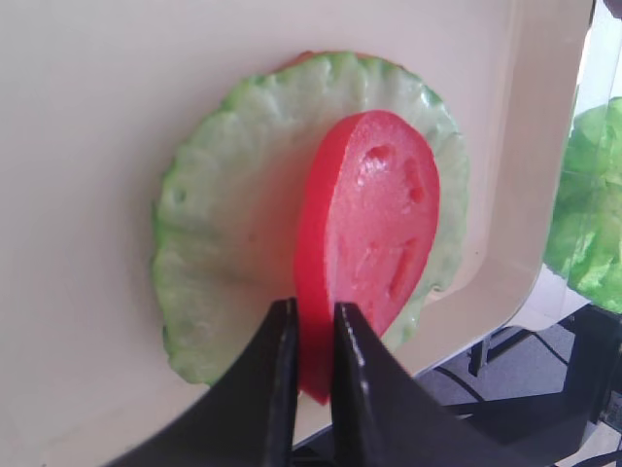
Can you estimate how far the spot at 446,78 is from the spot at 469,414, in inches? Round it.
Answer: roughly 14 in
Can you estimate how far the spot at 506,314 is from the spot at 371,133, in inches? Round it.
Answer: roughly 6 in
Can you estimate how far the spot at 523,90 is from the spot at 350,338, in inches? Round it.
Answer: roughly 6 in
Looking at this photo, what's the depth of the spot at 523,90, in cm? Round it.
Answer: roughly 21 cm
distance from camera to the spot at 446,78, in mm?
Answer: roughly 185 mm
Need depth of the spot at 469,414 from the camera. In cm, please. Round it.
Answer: roughly 43 cm
